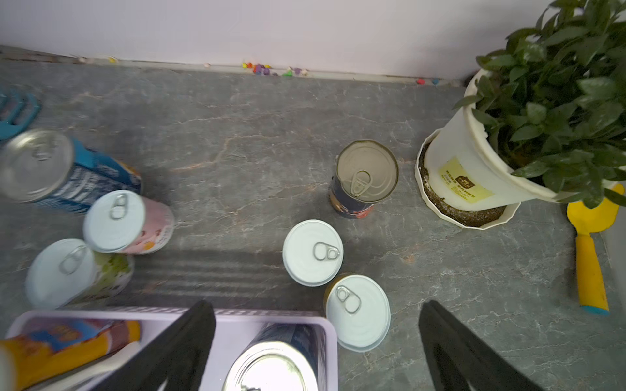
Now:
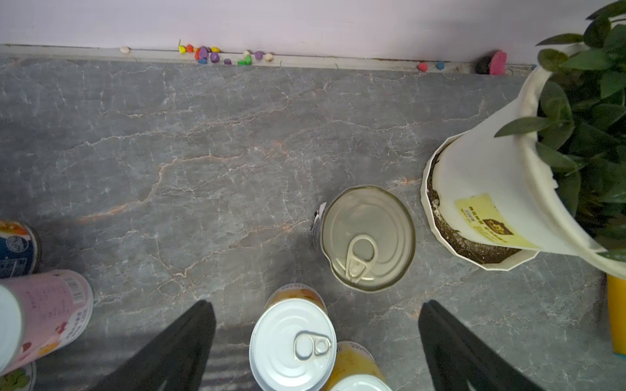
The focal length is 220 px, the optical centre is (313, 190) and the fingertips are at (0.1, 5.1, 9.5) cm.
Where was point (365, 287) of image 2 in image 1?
[364, 201]
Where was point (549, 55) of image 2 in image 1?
[483, 60]
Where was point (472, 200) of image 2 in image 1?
[447, 164]
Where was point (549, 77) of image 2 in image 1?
[486, 74]
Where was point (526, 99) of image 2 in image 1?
[470, 86]
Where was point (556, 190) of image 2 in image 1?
[487, 138]
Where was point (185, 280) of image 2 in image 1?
[236, 217]
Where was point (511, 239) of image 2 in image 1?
[475, 191]
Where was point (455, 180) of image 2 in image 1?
[437, 154]
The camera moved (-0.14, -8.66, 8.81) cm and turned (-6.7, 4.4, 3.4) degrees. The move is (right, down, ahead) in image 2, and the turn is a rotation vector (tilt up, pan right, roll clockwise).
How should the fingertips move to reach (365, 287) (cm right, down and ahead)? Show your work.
Same point in image 1: (364, 201)
Lens distortion: small
With the camera's turn undone = (364, 201) rotated by (6.7, -4.4, -3.4) degrees = (346, 173)
Disparity in y = 173 − 287 = -114 px
Pixels from centre = 173 − 190 = -17 px
Depth = (focal length × move down − pixels from centre × move ahead) ÷ disparity = (220 × (-8.66) − (-17) × 8.81) ÷ (-114) = (-1905.2 − (-149.77)) ÷ (-114) = -1755.43 ÷ (-114) = 15.4 cm
Right of the camera ≈ 3.6 cm
Down from the camera ≈ 6.3 cm
Offset = (right, down, depth) − fingertips = (3.6, 6.3, 15.4) − (0.1, 5.1, 9.5) = (3.5, 1.2, 5.9) cm
Between the fingers? no
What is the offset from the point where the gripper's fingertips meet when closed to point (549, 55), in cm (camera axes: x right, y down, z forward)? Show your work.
Same point in image 1: (483, 60)
Lens distortion: small
With the camera's turn undone = (483, 60) rotated by (6.7, -4.4, -3.4) degrees = (461, 21)
Disparity in x = 461 − 549 = -88 px
Pixels from centre = 461 − 313 = 148 px
Depth = (focal length × move right − pixels from centre × move ahead) ÷ disparity = (220 × (-0.14) − 148 × 8.81) ÷ (-88) = (-30.8 − 1303.88) ÷ (-88) = -1334.68 ÷ (-88) = 15.2 cm
Right of the camera ≈ 16.3 cm
Down from the camera ≈ -8.8 cm
Offset = (right, down, depth) − fingertips = (16.3, -8.8, 15.2) − (0.1, 5.1, 9.5) = (16.2, -13.9, 5.7) cm
Between the fingers? no
